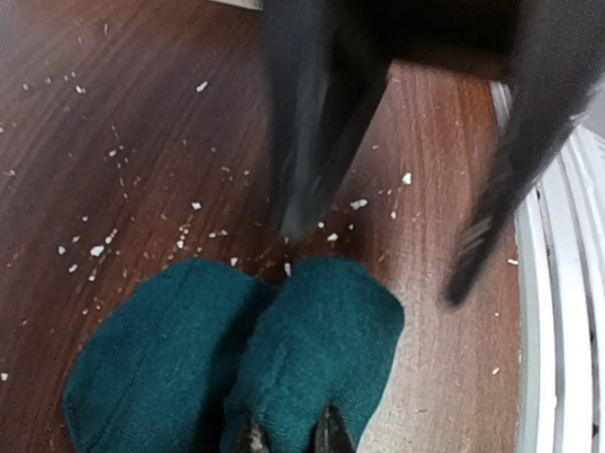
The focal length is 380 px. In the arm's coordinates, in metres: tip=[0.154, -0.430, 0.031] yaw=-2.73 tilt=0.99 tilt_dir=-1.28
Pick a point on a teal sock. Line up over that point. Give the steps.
Teal sock: pixel (244, 365)
Going straight down, the gripper lands at: (278, 425)
Offset right in the picture ≈ -0.014 m
Offset up in the picture ≈ 0.015 m
Picture right, in the arm's axes = (cos(yaw), sin(yaw)) = (cos(-2.73), sin(-2.73)) = (-0.916, -0.400)
Picture up, in the arm's axes = (-sin(yaw), cos(yaw)) = (0.400, -0.916)
Move = offset right · picture right + offset up · picture up = -0.014 · (-0.916, -0.400) + 0.015 · (0.400, -0.916) = (0.019, -0.008) m
New position = tip + move = (0.154, -0.430) + (0.019, -0.008) = (0.173, -0.438) m
Distance to move = √(0.019² + (-0.008)²) = 0.021 m
Lined up to begin with (within 0.02 m)? 0.021 ≥ 0.02, so no
